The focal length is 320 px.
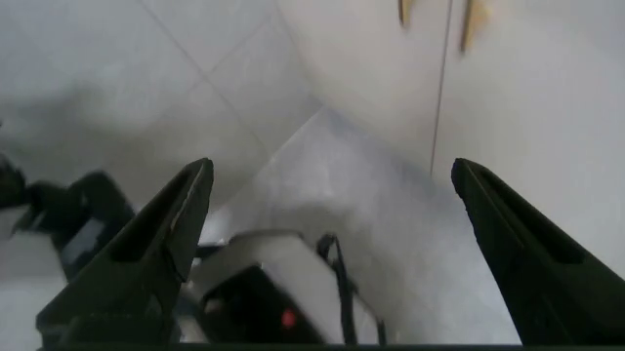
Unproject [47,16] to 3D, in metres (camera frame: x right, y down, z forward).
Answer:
(-0.394, -0.238, 0.473)

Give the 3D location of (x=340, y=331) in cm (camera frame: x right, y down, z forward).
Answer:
(6.8, 36.8, 74.8)

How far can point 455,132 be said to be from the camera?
22.76 inches

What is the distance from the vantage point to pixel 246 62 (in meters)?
0.745

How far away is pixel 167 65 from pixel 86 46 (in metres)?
0.137

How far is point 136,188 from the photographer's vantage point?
31.20 inches

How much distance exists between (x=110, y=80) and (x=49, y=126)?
138mm

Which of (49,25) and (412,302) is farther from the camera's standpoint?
(412,302)

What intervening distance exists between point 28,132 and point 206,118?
33.1 cm

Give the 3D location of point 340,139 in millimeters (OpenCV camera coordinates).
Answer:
(88, -106, 972)

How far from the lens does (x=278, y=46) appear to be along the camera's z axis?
772 millimetres

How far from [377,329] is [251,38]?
0.730 m

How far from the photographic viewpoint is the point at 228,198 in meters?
1.031

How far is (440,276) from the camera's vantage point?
76.4 centimetres

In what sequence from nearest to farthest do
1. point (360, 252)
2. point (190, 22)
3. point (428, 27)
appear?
point (428, 27) → point (190, 22) → point (360, 252)

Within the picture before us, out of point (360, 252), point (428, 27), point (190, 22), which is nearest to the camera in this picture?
point (428, 27)

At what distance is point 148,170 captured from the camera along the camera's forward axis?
30.58 inches

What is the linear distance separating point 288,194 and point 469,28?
0.684 meters

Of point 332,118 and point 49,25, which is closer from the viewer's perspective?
point 49,25

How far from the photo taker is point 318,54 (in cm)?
71.7

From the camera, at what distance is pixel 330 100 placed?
0.894 meters

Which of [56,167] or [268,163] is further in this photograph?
[268,163]

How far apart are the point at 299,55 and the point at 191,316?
636 millimetres
